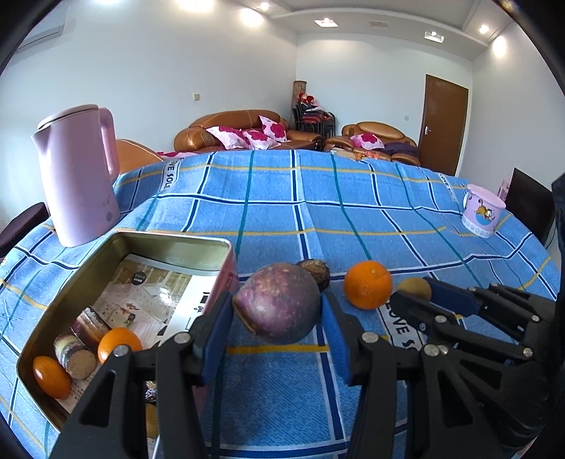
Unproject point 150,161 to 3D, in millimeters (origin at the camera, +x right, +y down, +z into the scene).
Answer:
(-620, -396, 883)

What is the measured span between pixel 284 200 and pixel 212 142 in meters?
2.110

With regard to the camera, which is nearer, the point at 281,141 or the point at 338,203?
the point at 338,203

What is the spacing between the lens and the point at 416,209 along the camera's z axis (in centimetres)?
35.0

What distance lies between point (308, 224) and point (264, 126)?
2892mm

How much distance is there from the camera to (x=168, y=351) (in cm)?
6.5

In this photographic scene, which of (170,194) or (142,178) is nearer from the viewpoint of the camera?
(170,194)

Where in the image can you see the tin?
(225, 254)

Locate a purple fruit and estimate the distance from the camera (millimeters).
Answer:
(279,303), 101 millimeters

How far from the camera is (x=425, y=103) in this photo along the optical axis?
2593 millimetres

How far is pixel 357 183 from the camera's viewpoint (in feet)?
1.206

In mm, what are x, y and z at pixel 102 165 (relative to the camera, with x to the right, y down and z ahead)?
(-283, -124, 251)

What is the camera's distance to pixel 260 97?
9.740 ft

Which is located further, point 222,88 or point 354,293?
point 222,88

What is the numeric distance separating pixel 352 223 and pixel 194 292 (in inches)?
9.10

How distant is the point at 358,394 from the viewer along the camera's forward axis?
4.49 inches

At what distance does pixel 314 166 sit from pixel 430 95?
4.226 meters

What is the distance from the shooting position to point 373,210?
13.23 inches

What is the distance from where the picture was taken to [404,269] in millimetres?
221
